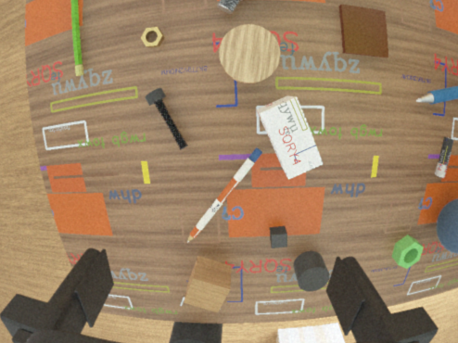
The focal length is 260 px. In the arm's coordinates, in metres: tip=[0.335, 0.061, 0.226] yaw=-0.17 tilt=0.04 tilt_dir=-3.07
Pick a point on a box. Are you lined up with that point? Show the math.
Box: pixel (290, 135)
Spot straight below the gripper: (230, 164)
Offset right in the image ≈ 0.051 m
Offset up in the image ≈ 0.040 m
Image right, in the arm's axes = (cos(yaw), sin(yaw)) = (cos(-0.17), sin(-0.17)) = (0.986, -0.169)
Image up, in the arm's axes = (-sin(yaw), cos(yaw)) = (0.169, 0.986)
Move = offset right · image right + offset up · image up = 0.051 · (0.986, -0.169) + 0.040 · (0.169, 0.986) = (0.057, 0.031) m
Goal = tip + move = (0.335, 0.061) + (0.057, 0.031) = (0.392, 0.092) m
Length of the move = √(0.057² + 0.031²) = 0.065 m
Lined up (within 0.02 m)? 0.065 ≥ 0.02, so no
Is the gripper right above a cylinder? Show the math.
Cylinder: pixel (249, 54)
Spot straight below the gripper: (230, 164)
Offset right in the image ≈ 0.013 m
Offset up in the image ≈ 0.108 m
Image right, in the arm's axes = (cos(yaw), sin(yaw)) = (cos(-0.17), sin(-0.17)) = (0.986, -0.169)
Image up, in the arm's axes = (-sin(yaw), cos(yaw)) = (0.169, 0.986)
Move = offset right · image right + offset up · image up = 0.013 · (0.986, -0.169) + 0.108 · (0.169, 0.986) = (0.031, 0.104) m
Goal = tip + move = (0.335, 0.061) + (0.031, 0.104) = (0.366, 0.165) m
Length of the move = √(0.031² + 0.104²) = 0.109 m
Lined up (within 0.02 m)? 0.109 ≥ 0.02, so no
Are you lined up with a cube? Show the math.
Cube: pixel (278, 236)
Spot straight below the gripper: (230, 164)
Offset right in the image ≈ 0.055 m
Offset up in the image ≈ -0.075 m
Image right, in the arm's axes = (cos(yaw), sin(yaw)) = (cos(-0.17), sin(-0.17)) = (0.986, -0.169)
Image up, in the arm's axes = (-sin(yaw), cos(yaw)) = (0.169, 0.986)
Move = offset right · image right + offset up · image up = 0.055 · (0.986, -0.169) + (-0.075) · (0.169, 0.986) = (0.042, -0.083) m
Goal = tip + move = (0.335, 0.061) + (0.042, -0.083) = (0.377, -0.022) m
Length of the move = √(0.042² + (-0.083)²) = 0.093 m
Lined up (within 0.02 m)? 0.093 ≥ 0.02, so no
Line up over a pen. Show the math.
Pen: pixel (225, 193)
Spot straight below the gripper: (230, 164)
Offset right in the image ≈ -0.004 m
Offset up in the image ≈ -0.030 m
Image right, in the arm's axes = (cos(yaw), sin(yaw)) = (cos(-0.17), sin(-0.17)) = (0.986, -0.169)
Image up, in the arm's axes = (-sin(yaw), cos(yaw)) = (0.169, 0.986)
Move = offset right · image right + offset up · image up = -0.004 · (0.986, -0.169) + (-0.030) · (0.169, 0.986) = (-0.009, -0.029) m
Goal = tip + move = (0.335, 0.061) + (-0.009, -0.029) = (0.326, 0.032) m
Length of the move = √((-0.009)² + (-0.029)²) = 0.030 m
Lined up to begin with (within 0.02 m)? 0.030 ≥ 0.02, so no
